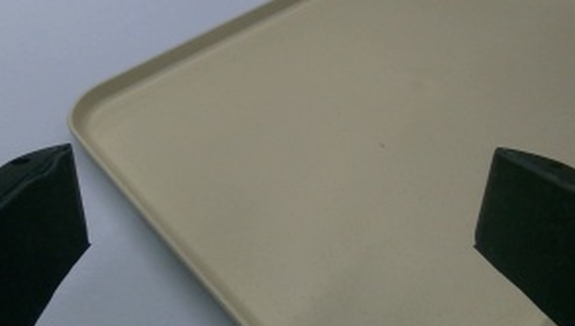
From where the picture was taken, the beige tray at (365, 183) is about 22 cm away.
The point at (342, 8) appears at a camera distance of 34 cm.
The point at (420, 54) is at a depth of 30 cm.
